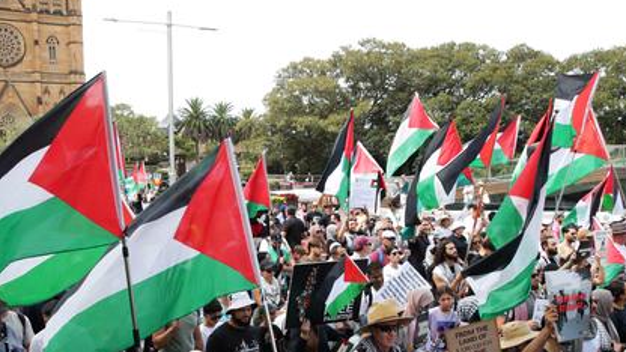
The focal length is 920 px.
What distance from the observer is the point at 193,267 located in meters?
5.13

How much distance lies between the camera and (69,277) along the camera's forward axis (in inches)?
231

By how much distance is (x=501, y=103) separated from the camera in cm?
1229

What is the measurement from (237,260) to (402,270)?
2.58 metres

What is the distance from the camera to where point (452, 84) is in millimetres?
56547

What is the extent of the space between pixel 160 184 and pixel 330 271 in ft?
102

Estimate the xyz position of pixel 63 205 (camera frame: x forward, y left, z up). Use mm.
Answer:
(4910, 1340, -157)

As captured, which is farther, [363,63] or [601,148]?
[363,63]

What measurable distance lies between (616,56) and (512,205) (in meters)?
46.5

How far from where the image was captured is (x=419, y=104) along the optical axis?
51.0 ft

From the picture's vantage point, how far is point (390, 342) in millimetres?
5753

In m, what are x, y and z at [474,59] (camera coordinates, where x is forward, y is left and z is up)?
(55.55, -9.58, 6.91)

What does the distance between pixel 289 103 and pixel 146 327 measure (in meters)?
51.1

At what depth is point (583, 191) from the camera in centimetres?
3398

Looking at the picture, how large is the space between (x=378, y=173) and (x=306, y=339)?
28.2 ft

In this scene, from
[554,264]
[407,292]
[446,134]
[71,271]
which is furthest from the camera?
[446,134]

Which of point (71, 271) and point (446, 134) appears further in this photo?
point (446, 134)

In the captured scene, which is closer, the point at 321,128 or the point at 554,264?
the point at 554,264

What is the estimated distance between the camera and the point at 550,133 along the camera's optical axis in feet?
24.3

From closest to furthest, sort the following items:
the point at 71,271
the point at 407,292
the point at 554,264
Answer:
the point at 71,271 → the point at 407,292 → the point at 554,264

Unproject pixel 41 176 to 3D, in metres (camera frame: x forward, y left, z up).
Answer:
(4.94, 1.47, 0.00)

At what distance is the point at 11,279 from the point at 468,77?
166 feet

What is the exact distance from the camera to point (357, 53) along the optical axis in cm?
5644
